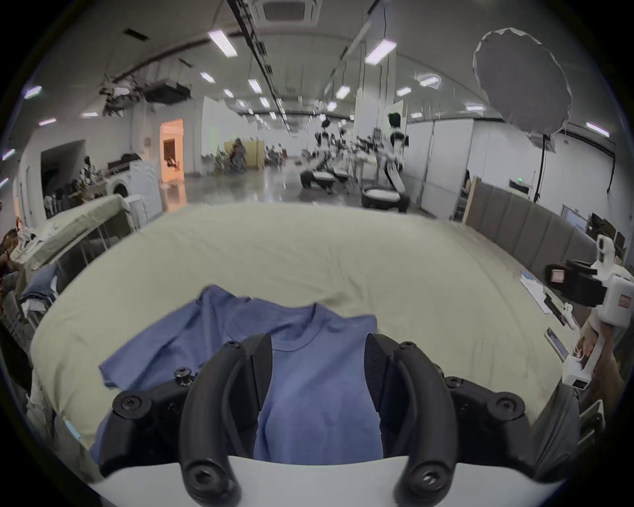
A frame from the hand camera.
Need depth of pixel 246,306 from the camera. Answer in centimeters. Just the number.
31.4
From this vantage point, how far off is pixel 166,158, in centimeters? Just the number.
517.7
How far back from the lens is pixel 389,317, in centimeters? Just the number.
33.5
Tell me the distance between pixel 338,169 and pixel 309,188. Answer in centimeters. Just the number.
165.4
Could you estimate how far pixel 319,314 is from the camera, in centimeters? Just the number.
31.8
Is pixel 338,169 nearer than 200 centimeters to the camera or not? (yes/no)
no
